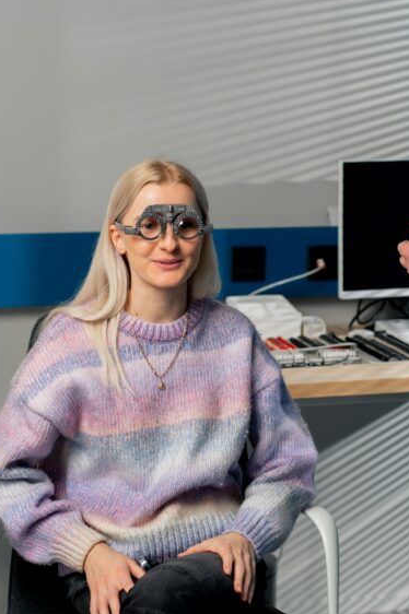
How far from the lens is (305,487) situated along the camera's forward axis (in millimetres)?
2468

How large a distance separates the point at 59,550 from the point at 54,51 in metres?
1.48

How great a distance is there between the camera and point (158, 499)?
238 cm

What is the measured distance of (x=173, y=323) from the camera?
2.47m

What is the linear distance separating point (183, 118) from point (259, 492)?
133 cm

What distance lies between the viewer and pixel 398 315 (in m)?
3.69

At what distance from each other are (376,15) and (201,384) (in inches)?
60.2

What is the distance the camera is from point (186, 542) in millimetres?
2370

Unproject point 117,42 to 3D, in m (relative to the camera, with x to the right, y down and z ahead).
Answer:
(-0.22, -0.67, 3.37)

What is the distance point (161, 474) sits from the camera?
2.39m

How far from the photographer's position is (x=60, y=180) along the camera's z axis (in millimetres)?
3382

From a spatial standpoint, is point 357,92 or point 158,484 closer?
point 158,484

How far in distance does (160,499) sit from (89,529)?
14 centimetres

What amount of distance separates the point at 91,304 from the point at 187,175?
30 cm

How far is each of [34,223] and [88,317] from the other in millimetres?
1000

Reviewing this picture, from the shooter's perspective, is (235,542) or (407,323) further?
(407,323)

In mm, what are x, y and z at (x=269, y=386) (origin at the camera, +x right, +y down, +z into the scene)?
(123, 149, 2500)

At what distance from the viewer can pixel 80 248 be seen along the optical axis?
340 cm

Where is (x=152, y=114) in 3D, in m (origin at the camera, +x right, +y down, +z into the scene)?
(-0.13, -0.50, 3.42)

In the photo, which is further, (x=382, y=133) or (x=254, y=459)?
(x=382, y=133)

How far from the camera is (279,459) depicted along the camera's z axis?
97.5 inches
